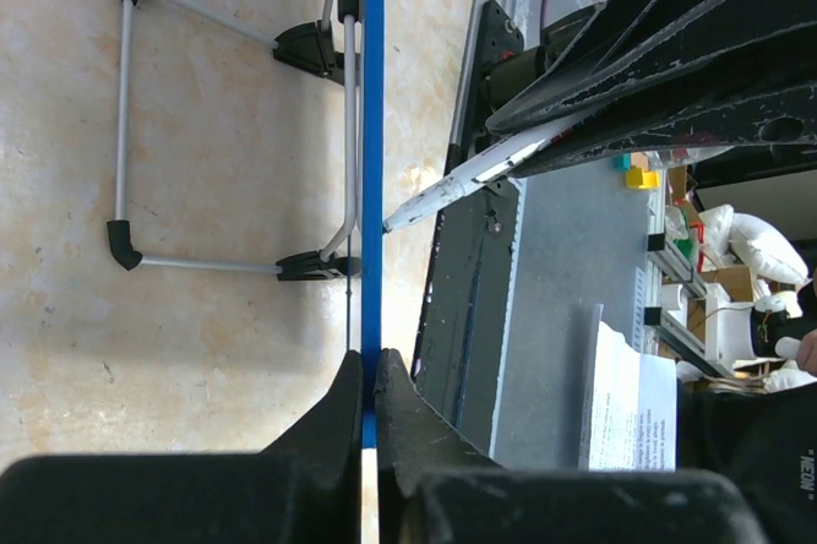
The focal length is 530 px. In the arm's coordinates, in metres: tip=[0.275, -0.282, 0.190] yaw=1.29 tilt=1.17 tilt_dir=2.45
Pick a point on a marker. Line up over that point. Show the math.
Marker: pixel (504, 156)
Spot straight below the gripper: (144, 362)
Error right in the picture ≈ 0.044 m
Error up in the picture ≈ 0.069 m
Picture right, in the arm's axes = (cos(yaw), sin(yaw)) = (cos(1.29), sin(1.29)) = (0.277, 0.961)
Picture up, in the arm's axes = (-sin(yaw), cos(yaw)) = (-0.961, 0.277)
Move = error right × picture right + error up × picture up = 0.044 × (0.277, 0.961) + 0.069 × (-0.961, 0.277) = (-0.054, 0.061) m
Target = tip + move = (0.275, -0.282) + (-0.054, 0.061) = (0.221, -0.221) m
Length of the move = √((-0.054)² + 0.061²) = 0.081 m
Lined up to begin with (within 0.02 m)? 0.081 ≥ 0.02, so no
